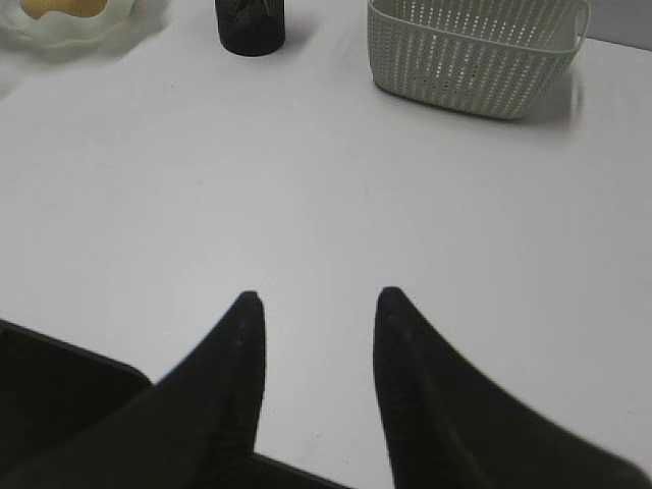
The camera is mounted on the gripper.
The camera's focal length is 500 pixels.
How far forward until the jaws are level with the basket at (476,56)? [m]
about 0.379 metres
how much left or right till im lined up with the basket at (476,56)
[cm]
right: 14.7 centimetres
